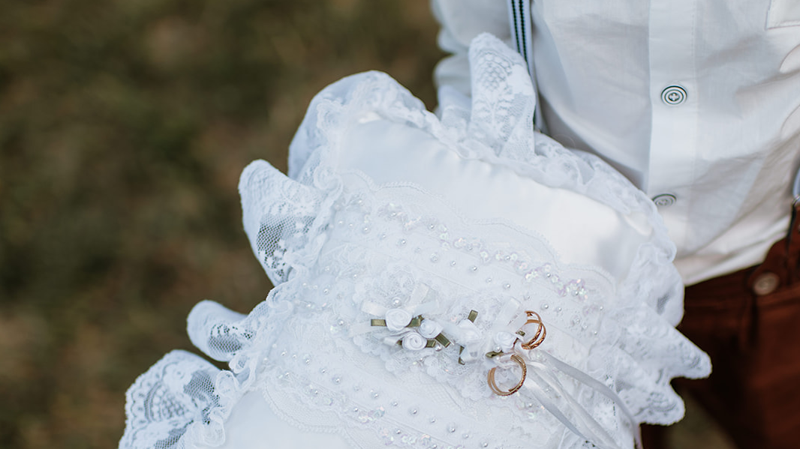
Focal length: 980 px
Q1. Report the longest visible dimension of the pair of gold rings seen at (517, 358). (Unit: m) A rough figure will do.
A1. 0.04 metres

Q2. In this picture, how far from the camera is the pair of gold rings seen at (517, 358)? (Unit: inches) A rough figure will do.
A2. 20 inches

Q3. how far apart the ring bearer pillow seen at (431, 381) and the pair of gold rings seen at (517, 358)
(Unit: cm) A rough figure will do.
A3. 5 centimetres

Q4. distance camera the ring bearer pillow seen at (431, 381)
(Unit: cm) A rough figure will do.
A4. 50 centimetres

